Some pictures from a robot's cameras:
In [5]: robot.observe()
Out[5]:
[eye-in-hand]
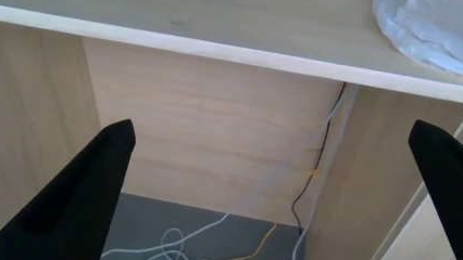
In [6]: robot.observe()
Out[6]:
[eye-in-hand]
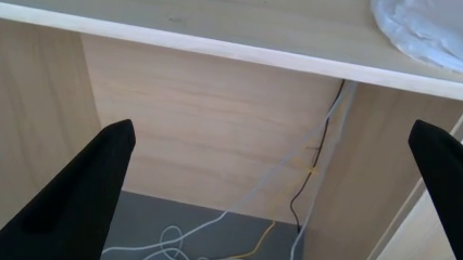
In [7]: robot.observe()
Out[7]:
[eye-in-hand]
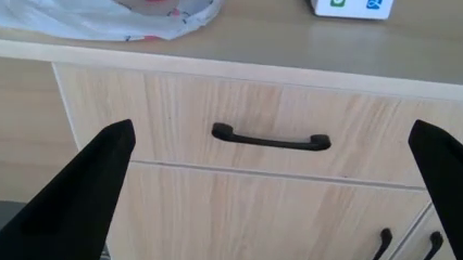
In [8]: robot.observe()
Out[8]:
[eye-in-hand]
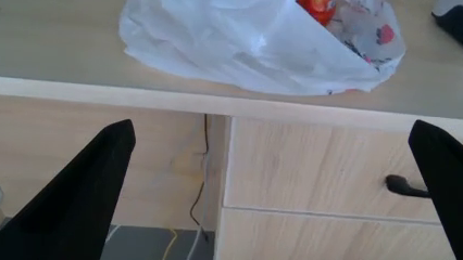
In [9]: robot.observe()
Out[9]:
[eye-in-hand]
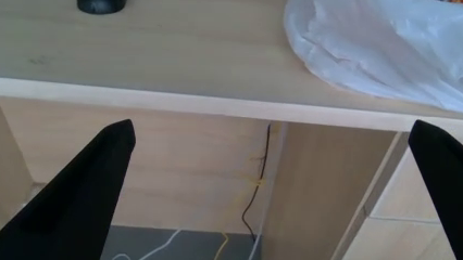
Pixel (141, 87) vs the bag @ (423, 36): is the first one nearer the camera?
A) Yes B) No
B
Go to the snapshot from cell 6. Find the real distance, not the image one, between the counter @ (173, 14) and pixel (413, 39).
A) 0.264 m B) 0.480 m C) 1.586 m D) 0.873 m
A
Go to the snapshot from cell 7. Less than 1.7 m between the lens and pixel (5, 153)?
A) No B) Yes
B
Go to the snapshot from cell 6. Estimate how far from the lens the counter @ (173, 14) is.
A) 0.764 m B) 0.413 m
B
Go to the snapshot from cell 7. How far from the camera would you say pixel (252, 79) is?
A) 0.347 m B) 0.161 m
A
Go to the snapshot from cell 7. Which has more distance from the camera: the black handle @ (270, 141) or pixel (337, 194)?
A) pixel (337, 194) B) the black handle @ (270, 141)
A
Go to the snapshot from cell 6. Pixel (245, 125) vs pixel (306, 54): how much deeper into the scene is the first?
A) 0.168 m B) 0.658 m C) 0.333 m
B
